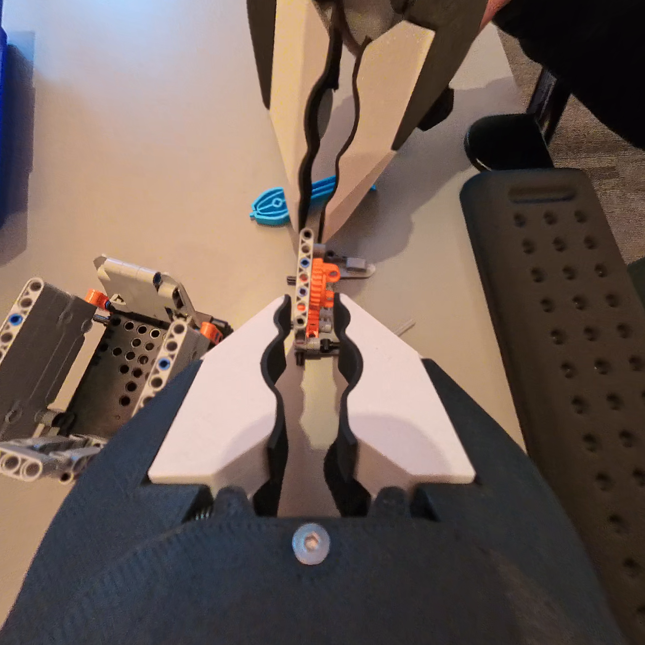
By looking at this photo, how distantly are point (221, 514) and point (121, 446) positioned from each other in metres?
0.030

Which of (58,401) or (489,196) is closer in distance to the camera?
(58,401)

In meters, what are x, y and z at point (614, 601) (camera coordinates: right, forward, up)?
(0.155, 0.164, -0.149)

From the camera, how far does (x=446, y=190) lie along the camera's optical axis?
250 mm

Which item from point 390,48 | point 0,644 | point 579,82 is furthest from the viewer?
point 579,82

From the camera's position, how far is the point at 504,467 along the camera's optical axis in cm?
6.4

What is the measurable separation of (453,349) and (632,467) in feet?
0.383

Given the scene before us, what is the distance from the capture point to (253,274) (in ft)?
0.714

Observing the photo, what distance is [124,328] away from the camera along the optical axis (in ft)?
0.579

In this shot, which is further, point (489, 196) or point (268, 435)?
point (489, 196)

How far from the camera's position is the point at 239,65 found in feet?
0.881

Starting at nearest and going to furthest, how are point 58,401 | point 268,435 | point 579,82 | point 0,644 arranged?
point 0,644
point 268,435
point 58,401
point 579,82

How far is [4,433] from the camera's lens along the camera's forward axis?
0.131 m

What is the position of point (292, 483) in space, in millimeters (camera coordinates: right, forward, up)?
(-18, 183, -98)

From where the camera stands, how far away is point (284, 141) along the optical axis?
155mm

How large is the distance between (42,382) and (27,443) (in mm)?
38

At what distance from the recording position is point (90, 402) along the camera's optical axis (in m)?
0.163

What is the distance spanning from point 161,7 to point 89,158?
0.548 ft

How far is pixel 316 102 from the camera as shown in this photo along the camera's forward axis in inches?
5.97

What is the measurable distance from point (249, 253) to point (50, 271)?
135mm

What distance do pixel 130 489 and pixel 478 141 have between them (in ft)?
1.037

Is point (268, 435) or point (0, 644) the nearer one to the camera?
point (0, 644)

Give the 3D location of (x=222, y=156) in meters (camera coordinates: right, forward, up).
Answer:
(-0.079, 0.242, 0.130)
